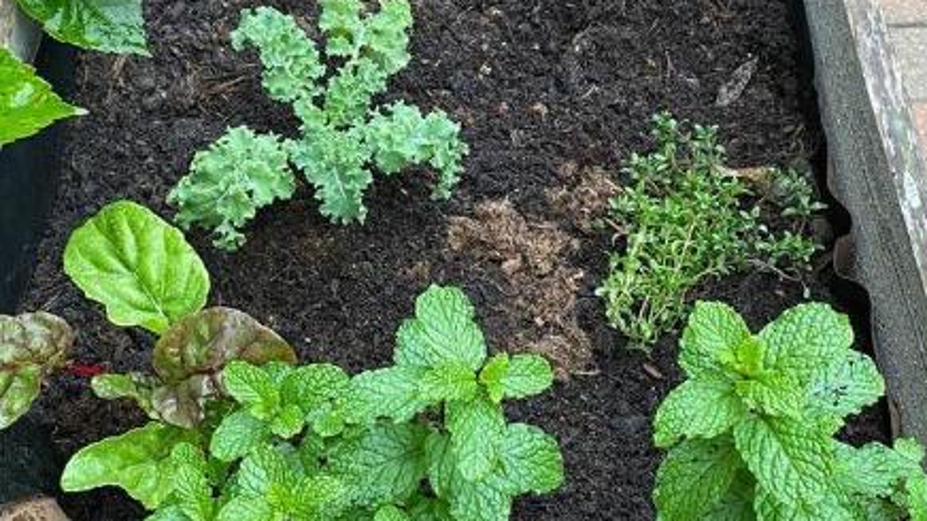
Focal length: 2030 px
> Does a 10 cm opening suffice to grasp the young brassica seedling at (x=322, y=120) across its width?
No
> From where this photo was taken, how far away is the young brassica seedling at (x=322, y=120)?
I'd say 148.7 cm.
